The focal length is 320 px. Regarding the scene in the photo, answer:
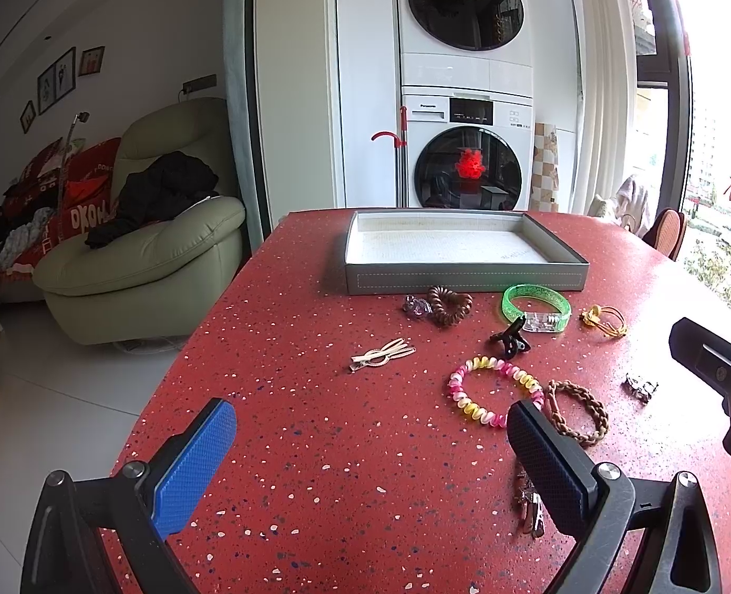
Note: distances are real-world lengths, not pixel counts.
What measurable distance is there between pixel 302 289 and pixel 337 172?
2.883 feet

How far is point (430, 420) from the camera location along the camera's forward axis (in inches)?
7.95

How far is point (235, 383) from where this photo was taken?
0.797 ft

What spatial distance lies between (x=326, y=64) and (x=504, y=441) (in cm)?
114.4

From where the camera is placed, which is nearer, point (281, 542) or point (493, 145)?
point (281, 542)

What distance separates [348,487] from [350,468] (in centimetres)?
1.3

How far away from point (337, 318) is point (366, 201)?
1.226 m

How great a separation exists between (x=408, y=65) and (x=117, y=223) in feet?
4.331

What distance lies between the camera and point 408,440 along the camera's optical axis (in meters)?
0.190

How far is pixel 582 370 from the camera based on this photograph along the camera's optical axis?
0.740ft

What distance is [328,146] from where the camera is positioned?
1.037 metres

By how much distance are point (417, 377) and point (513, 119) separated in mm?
1382

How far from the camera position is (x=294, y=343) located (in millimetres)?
285

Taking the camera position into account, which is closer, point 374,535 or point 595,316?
point 374,535

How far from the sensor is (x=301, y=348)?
278 mm

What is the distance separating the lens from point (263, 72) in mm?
898

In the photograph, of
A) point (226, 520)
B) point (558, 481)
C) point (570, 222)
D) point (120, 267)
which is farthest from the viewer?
point (120, 267)

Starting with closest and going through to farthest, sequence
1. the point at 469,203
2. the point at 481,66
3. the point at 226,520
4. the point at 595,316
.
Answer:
1. the point at 226,520
2. the point at 595,316
3. the point at 481,66
4. the point at 469,203

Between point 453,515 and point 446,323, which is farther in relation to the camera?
point 446,323

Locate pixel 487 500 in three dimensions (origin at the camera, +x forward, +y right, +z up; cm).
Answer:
(14.7, 6.8, -11.3)

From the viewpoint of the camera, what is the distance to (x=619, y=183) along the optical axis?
0.941m

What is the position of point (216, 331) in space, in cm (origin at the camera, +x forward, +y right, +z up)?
(30.5, -15.2, -3.5)

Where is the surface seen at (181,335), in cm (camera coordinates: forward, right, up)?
(103.2, -66.4, -13.2)
